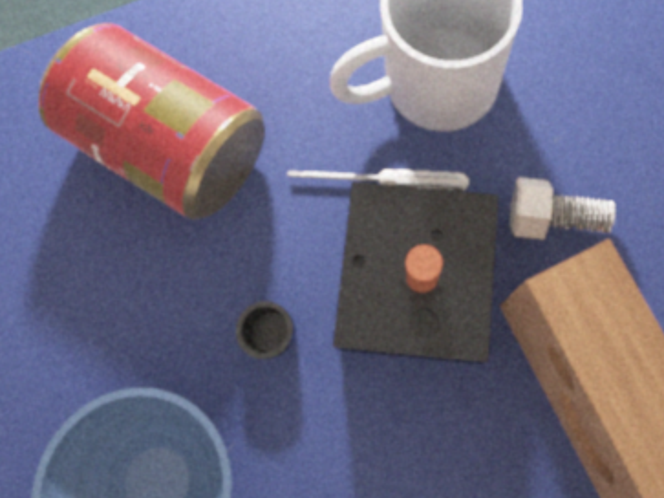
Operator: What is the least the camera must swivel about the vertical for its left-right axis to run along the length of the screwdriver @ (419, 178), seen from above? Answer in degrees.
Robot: 4
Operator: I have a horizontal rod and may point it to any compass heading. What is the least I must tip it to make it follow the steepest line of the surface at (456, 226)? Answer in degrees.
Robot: 0
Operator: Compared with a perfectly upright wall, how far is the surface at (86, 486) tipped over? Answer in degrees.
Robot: 40
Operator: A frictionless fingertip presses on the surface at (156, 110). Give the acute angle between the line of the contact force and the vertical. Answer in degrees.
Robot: 1
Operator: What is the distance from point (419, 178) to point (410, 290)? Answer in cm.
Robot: 8
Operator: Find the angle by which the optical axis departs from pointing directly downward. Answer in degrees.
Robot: 12
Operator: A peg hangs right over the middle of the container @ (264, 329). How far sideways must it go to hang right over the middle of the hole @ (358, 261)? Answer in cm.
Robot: 6
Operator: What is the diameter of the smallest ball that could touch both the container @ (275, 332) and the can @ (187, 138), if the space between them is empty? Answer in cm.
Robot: 6
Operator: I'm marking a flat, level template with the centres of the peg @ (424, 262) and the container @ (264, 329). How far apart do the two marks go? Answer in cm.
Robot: 9
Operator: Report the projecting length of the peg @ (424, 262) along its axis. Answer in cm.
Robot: 4
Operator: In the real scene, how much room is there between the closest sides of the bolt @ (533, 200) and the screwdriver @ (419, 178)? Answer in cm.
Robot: 3
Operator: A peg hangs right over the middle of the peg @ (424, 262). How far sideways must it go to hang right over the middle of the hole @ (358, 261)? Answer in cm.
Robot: 4
